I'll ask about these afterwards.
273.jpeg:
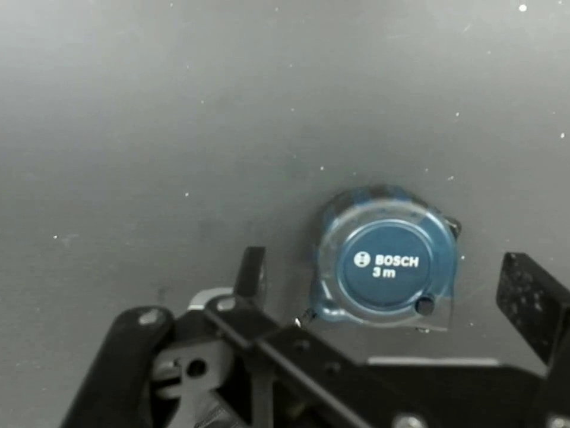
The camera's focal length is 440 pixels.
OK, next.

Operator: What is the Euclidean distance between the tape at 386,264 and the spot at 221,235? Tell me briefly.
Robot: 8.2 cm
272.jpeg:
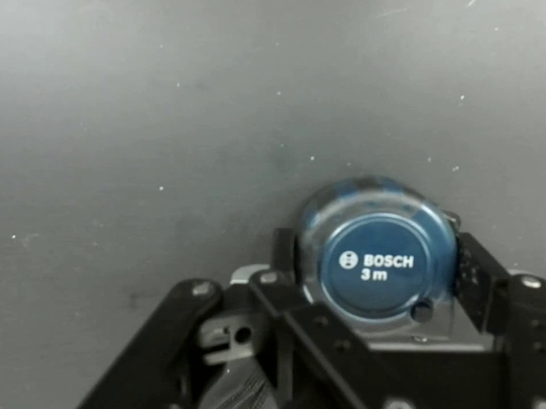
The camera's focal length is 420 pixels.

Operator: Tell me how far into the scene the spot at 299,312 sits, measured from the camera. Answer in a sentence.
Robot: I'd say 9.8 cm.
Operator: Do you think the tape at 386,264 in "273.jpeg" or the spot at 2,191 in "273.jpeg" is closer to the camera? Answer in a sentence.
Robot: The nearer one is the tape at 386,264 in "273.jpeg".
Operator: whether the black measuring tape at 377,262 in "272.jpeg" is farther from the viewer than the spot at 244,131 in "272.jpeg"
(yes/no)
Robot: no
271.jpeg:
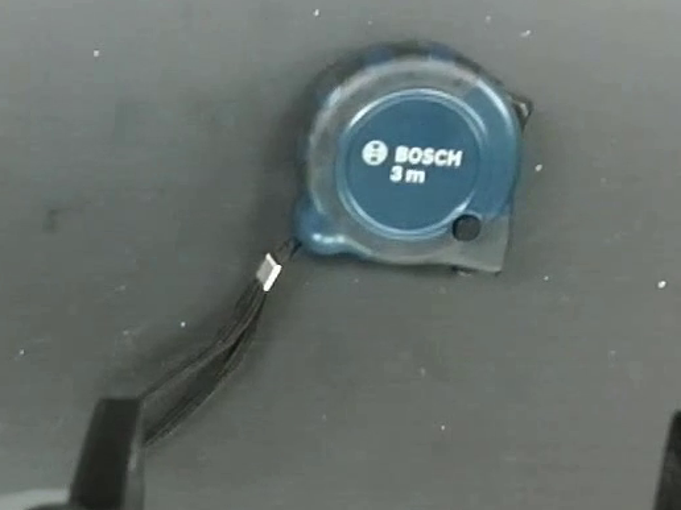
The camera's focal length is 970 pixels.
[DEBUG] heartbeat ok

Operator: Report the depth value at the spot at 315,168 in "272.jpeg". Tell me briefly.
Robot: Roughly 18.0 cm.
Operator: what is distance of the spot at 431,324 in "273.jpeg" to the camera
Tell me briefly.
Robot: Estimated at 18.6 cm.
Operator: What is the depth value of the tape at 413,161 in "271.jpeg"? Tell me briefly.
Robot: About 26.9 cm.
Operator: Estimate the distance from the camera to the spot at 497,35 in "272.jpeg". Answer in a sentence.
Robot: I'd estimate 16.7 cm.
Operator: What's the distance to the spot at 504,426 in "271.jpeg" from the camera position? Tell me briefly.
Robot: Close to 33.2 cm.
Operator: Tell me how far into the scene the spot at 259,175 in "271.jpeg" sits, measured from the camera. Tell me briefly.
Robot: 30.1 cm.
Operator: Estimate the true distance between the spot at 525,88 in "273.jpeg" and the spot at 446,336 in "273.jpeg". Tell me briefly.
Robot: Looks like 12.5 cm.
